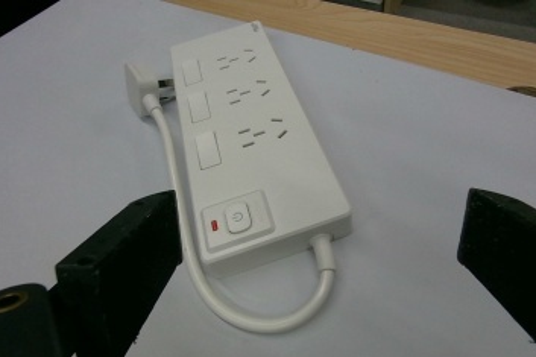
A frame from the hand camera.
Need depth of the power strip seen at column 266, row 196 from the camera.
19.0 centimeters
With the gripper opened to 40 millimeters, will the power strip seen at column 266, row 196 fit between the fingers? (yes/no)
no
